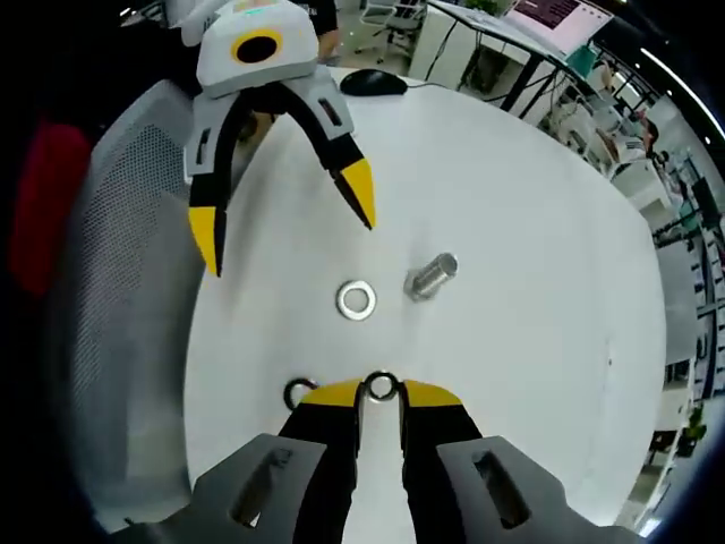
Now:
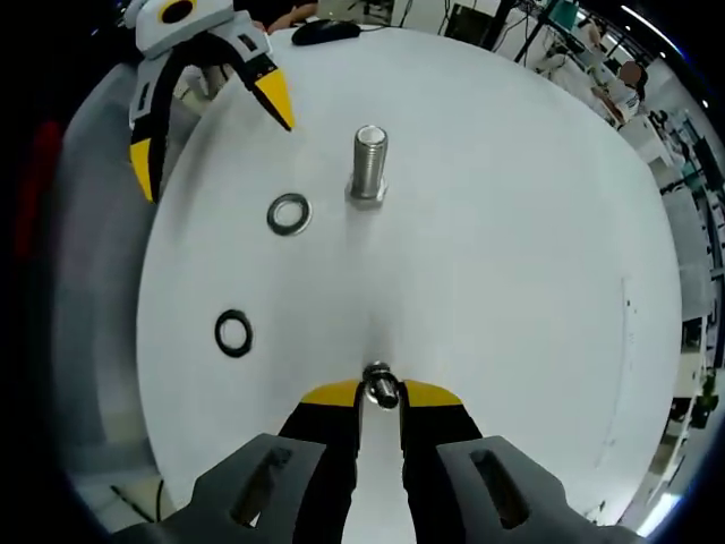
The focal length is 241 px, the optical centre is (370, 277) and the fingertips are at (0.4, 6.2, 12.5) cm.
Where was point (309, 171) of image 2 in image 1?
[372, 259]
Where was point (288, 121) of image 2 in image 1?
[370, 220]
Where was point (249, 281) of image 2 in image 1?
[318, 355]
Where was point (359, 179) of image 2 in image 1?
[423, 282]
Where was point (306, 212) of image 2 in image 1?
[370, 301]
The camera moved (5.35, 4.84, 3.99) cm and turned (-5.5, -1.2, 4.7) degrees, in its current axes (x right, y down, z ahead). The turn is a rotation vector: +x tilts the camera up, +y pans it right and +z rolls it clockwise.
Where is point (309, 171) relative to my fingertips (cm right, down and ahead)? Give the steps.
Same point in image 1: (372, 259)
Lens distortion: too large to triangulate
Estimated depth: about 18.1 cm
Right of the camera: about -5.0 cm
Down from the camera: about -8.7 cm
From the fingertips = (right, down, depth) - fingertips = (-5.0, -8.7, 18.1) - (0.4, 6.2, 12.5) = (-5.4, -14.9, 5.6) cm
If I closed now, would that point be between the fingertips? no
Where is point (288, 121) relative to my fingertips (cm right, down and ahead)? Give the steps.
Same point in image 1: (370, 220)
Lens distortion: too large to triangulate
Estimated depth: about 13.2 cm
Right of the camera: about -5.6 cm
Down from the camera: about -10.6 cm
From the fingertips = (right, down, depth) - fingertips = (-5.6, -10.6, 13.2) - (0.4, 6.2, 12.5) = (-6.0, -16.8, 0.7) cm
If I closed now, would that point be between the fingertips? no
